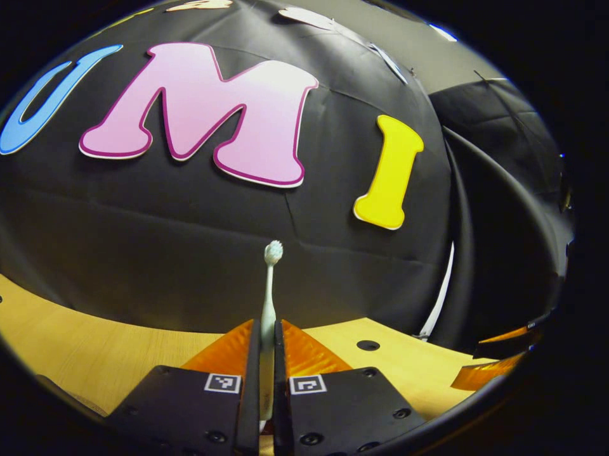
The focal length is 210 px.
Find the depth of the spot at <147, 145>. Approximately 19.4 centimeters.
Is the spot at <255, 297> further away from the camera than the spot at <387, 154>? No.
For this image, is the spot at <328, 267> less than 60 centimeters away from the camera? Yes.
